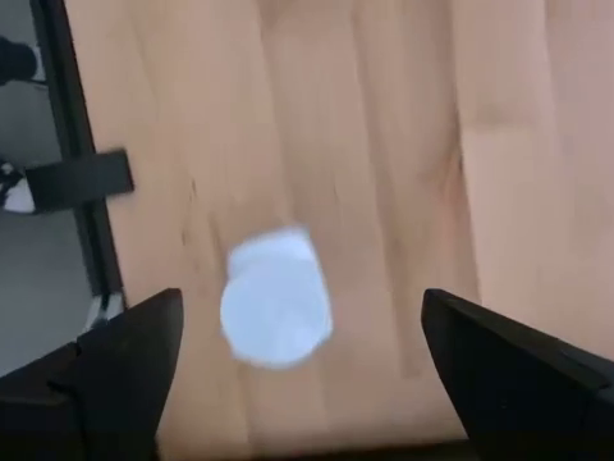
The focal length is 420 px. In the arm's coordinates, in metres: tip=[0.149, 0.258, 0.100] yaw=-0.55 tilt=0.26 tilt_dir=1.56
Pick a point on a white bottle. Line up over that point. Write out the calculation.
White bottle: pixel (275, 305)
Spot straight below the gripper: (312, 271)
Offset right in the image ≈ -0.012 m
Offset up in the image ≈ -0.011 m
Image right, in the arm's axes = (cos(yaw), sin(yaw)) = (cos(-0.55), sin(-0.55)) = (0.853, -0.523)
Image up, in the arm's axes = (-sin(yaw), cos(yaw)) = (0.523, 0.853)
Move = offset right × image right + offset up × image up = -0.012 × (0.853, -0.523) + (-0.011) × (0.523, 0.853) = (-0.016, -0.003) m
Goal = tip + move = (0.149, 0.258) + (-0.016, -0.003) = (0.133, 0.255) m
Length of the move = √((-0.016)² + (-0.003)²) = 0.016 m
Already lined up (within 0.02 m)? 0.016 < 0.02, so yes
